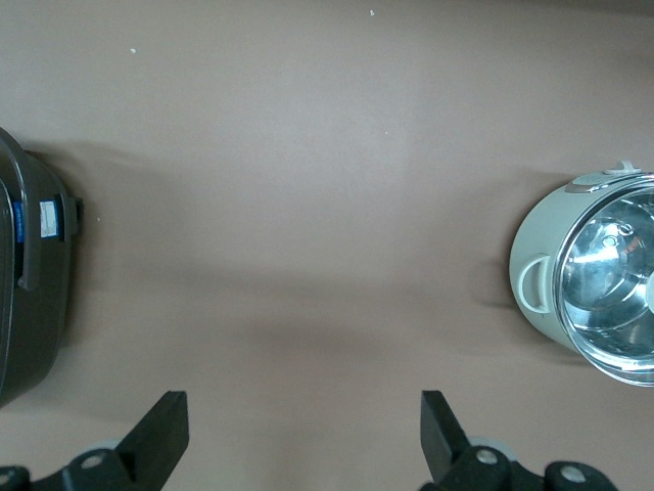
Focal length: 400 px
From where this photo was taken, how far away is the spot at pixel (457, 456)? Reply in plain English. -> It's roughly 11.2 centimeters from the lens.
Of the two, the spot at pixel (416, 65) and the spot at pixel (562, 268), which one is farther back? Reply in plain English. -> The spot at pixel (416, 65) lies farther out.
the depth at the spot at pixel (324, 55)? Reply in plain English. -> Close to 55.4 centimeters.
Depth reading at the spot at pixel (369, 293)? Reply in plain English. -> 60.1 centimeters from the camera.
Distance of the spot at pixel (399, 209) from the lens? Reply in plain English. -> The camera is 58.5 centimeters from the spot at pixel (399, 209).
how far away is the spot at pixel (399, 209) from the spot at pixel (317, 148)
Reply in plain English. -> Just about 14.8 centimeters.
